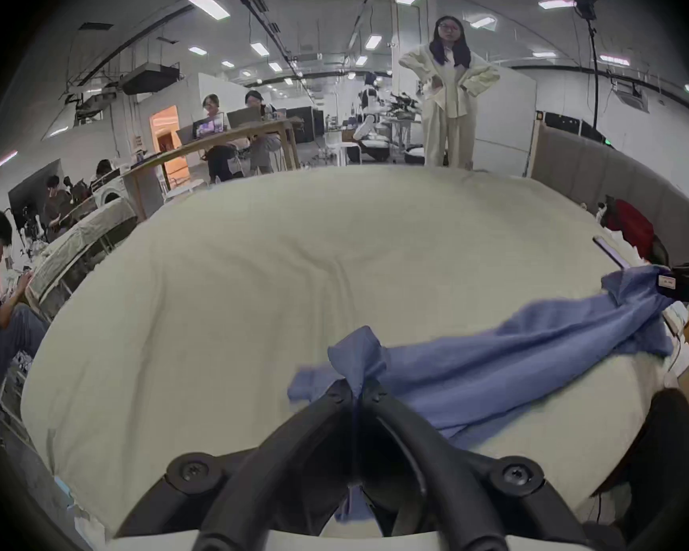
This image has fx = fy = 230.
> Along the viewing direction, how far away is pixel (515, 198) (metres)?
0.609 m
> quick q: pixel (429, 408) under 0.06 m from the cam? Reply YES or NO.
NO
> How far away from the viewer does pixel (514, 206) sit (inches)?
21.4 in
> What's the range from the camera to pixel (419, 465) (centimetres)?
5.1 cm
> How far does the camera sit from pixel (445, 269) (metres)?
0.308 m
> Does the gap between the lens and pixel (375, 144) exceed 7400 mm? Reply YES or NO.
NO
